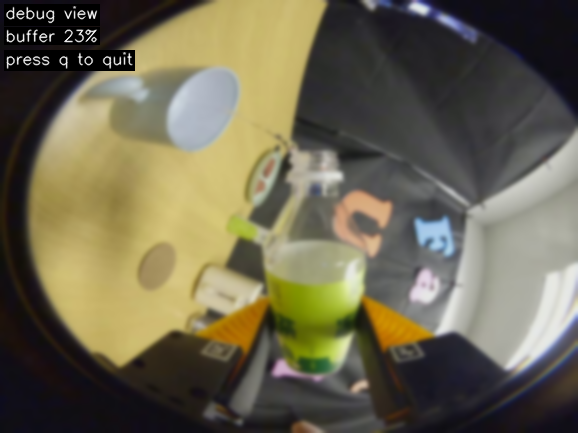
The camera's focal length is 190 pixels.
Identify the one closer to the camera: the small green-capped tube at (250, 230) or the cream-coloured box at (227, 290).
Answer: cream-coloured box
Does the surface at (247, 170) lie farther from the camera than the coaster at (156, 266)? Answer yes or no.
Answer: yes
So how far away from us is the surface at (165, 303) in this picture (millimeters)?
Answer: 362
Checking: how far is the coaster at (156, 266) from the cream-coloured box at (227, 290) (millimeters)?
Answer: 230
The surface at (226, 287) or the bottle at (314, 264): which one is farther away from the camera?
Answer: surface at (226, 287)
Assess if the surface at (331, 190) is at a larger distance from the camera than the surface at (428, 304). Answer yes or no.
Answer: no
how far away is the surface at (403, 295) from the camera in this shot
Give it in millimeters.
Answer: 814
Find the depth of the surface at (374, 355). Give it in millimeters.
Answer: 59
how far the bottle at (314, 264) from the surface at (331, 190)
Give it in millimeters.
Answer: 45
